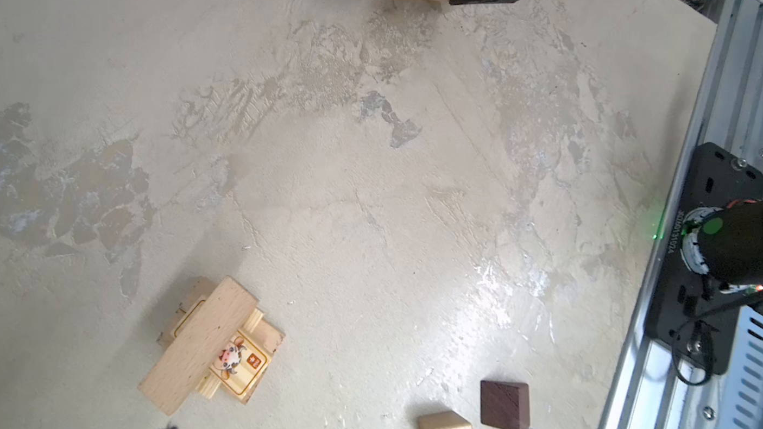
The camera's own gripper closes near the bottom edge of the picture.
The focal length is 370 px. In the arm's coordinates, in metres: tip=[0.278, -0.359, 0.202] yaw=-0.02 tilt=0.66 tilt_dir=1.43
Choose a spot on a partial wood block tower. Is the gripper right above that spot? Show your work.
Partial wood block tower: at (218, 339)
Where the gripper would land: (320, 327)
Gap right in the picture ~ -0.062 m
Gap up in the picture ~ 0.002 m
Picture right, in the arm's axes = (cos(yaw), sin(yaw)) = (cos(-0.02), sin(-0.02)) = (1.000, -0.020)
Picture up, in the arm's axes = (-sin(yaw), cos(yaw)) = (0.020, 1.000)
Move = gap right * picture right + gap up * picture up = -0.062 * (1.000, -0.020) + 0.002 * (0.020, 1.000) = (-0.062, 0.003) m
New position = tip + move = (0.278, -0.359) + (-0.062, 0.003) = (0.216, -0.356) m
Length of the move = sqrt((-0.062)**2 + 0.003**2) = 0.062 m
Lined up (within 0.02 m)? 0.062 >= 0.02, so no
